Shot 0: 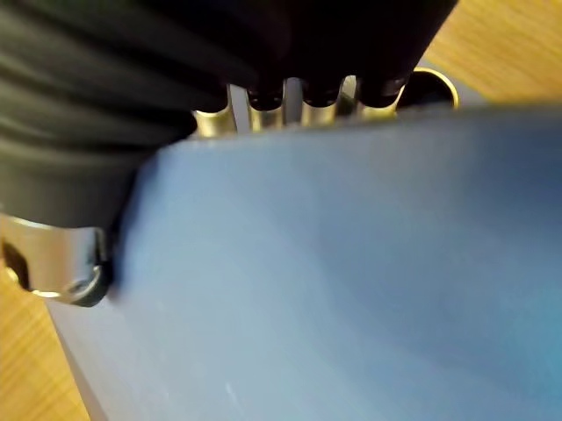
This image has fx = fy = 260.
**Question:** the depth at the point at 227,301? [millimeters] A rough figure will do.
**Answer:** Roughly 86 mm

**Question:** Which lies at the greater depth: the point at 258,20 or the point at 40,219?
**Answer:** The point at 40,219

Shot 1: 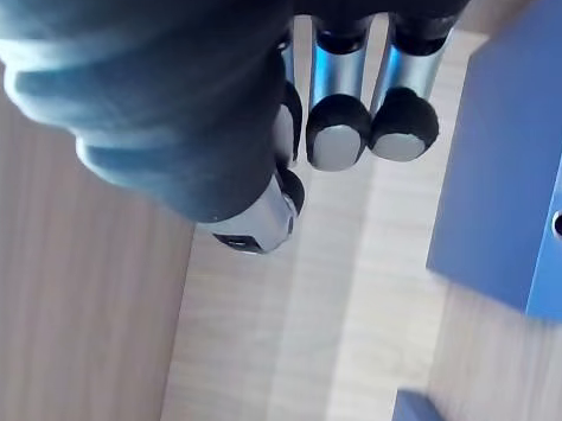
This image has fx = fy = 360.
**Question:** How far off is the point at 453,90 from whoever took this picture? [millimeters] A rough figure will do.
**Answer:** Roughly 481 mm

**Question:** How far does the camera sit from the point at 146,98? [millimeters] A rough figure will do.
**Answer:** Roughly 46 mm

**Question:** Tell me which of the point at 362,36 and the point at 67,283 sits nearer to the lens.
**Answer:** The point at 362,36

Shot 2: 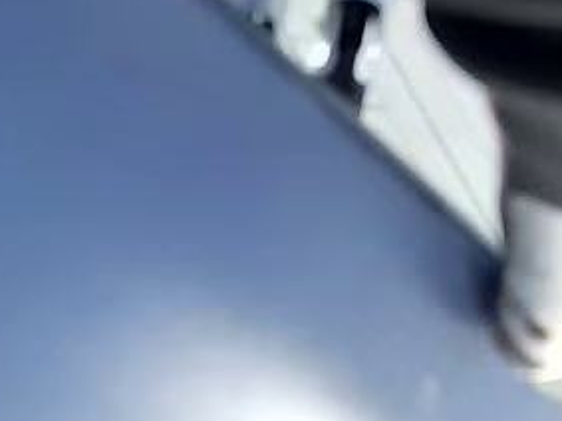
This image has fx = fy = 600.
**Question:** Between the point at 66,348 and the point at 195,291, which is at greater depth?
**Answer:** The point at 195,291

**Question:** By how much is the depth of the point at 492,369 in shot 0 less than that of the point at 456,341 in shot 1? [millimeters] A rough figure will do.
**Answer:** 382 mm

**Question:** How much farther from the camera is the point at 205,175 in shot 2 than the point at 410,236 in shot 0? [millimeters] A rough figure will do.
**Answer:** 45 mm

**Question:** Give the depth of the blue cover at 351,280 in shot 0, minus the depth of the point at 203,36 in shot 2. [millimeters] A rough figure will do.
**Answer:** -42 mm

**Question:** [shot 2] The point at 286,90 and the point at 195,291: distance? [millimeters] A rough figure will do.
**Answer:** Roughly 61 mm

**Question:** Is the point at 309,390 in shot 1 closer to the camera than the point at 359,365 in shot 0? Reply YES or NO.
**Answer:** NO

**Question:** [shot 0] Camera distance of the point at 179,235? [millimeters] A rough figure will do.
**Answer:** Roughly 88 mm

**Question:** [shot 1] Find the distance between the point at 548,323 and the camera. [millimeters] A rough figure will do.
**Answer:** Roughly 289 mm

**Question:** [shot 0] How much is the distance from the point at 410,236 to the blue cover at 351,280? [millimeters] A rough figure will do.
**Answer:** Roughly 22 mm

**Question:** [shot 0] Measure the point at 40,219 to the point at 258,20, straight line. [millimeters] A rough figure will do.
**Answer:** Roughly 91 mm

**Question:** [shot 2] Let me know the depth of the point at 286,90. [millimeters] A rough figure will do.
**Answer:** Roughly 120 mm

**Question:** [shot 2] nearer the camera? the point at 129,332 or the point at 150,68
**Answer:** The point at 150,68

